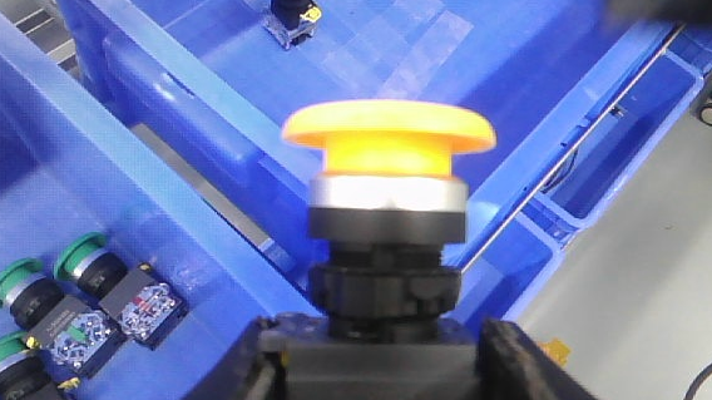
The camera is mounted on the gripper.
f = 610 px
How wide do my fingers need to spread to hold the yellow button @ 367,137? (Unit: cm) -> To fit around the yellow button @ 367,137, the fingers should spread 1.3cm.
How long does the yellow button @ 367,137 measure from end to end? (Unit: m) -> The true length of the yellow button @ 367,137, not its pixel size, is 0.038m.
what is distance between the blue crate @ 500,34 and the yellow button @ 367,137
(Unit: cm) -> Between the blue crate @ 500,34 and the yellow button @ 367,137, the distance is 49.4cm.
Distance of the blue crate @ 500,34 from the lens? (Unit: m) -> From the viewpoint of this photo, the blue crate @ 500,34 is 0.561m away.
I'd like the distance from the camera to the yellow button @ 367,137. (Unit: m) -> The distance between the lens and the yellow button @ 367,137 is 0.106m.
